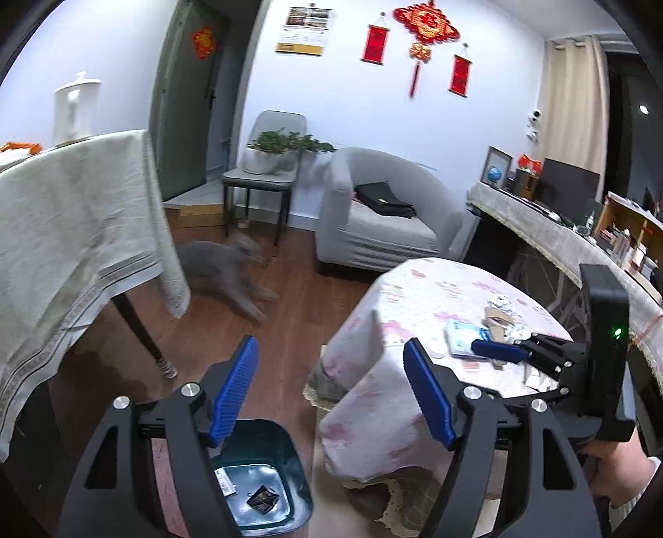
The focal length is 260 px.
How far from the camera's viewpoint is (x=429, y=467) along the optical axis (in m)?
0.24

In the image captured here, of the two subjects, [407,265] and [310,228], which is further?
[310,228]

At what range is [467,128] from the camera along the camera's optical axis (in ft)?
4.55

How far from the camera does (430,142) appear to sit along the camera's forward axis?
1483 millimetres

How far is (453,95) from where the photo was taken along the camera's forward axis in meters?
1.28

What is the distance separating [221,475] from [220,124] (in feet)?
10.45

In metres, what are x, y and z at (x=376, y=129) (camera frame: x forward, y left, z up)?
(1.472, -0.311, 0.958)

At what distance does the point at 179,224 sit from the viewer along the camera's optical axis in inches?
60.76

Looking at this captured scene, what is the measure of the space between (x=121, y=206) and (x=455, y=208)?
52.56 inches

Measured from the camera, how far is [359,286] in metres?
1.34

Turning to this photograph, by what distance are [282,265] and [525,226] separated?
1376mm

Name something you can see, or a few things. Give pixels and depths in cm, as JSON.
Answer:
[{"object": "counter", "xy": [419, 289], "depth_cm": 41.4}, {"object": "teal bin", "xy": [289, 455], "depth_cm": 39.2}]

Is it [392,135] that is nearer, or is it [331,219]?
[331,219]

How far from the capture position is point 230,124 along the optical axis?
2.62 meters

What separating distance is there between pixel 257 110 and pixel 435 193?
1276 millimetres

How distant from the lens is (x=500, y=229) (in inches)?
57.99

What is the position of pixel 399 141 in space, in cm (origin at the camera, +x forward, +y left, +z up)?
(150.2, -46.9, 89.2)
